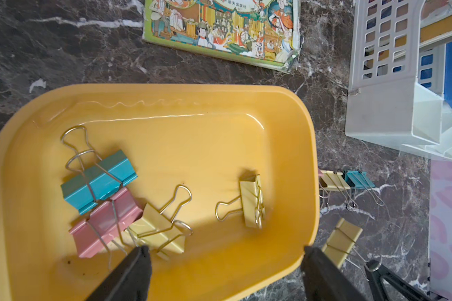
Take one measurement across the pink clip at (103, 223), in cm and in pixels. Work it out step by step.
Actual size ≈ 2.8 cm
Endpoints: (93, 210), (115, 238)
Size in the image = √((115 − 93)² + (238 − 210)²) = 36 px
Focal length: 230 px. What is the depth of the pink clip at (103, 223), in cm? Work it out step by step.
Distance from the camera = focal length × actual size / size in the image = 230 × 2.8 / 36 = 17.9 cm
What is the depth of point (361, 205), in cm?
37.4
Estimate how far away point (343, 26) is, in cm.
36.0
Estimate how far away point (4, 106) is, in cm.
16.9
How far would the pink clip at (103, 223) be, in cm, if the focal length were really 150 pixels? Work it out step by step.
Distance from the camera = focal length × actual size / size in the image = 150 × 2.8 / 36 = 11.7 cm
